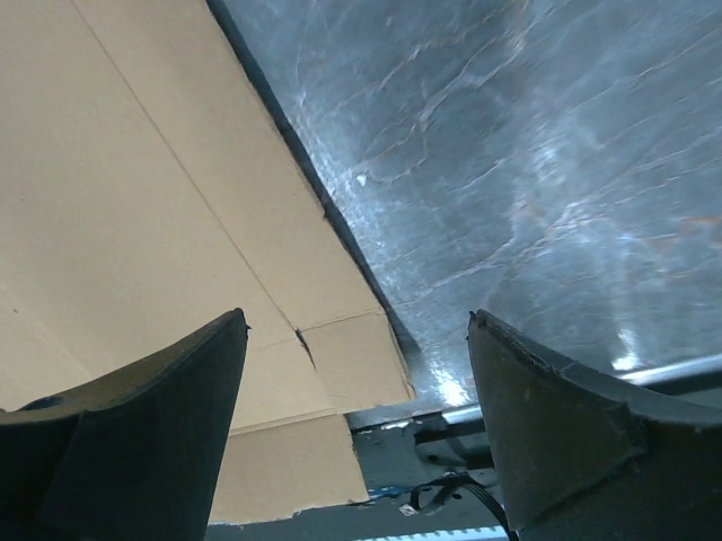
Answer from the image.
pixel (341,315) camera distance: 0.248 metres.
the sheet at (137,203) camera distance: 0.239 metres.
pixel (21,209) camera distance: 0.258 metres.
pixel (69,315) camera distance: 0.296 metres.
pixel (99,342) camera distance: 0.304 metres.
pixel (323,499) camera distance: 0.303 metres.
